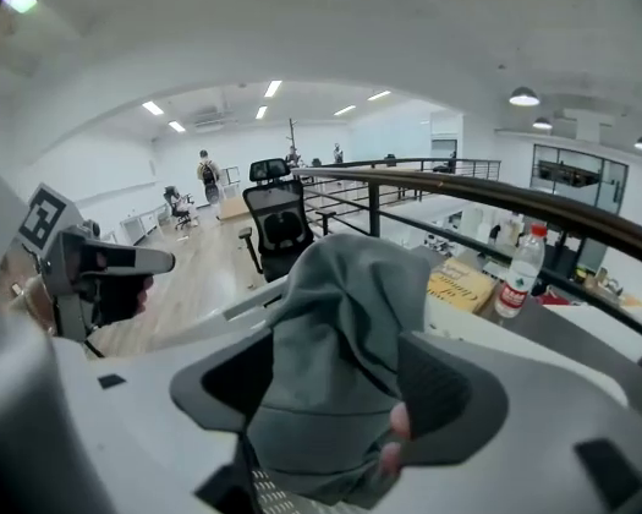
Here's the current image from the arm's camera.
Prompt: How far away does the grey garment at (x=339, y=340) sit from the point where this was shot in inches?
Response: 7.2

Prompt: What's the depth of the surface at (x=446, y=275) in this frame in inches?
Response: 17.6

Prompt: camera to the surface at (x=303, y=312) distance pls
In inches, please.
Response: 7.5

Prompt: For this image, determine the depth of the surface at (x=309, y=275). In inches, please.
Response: 7.8

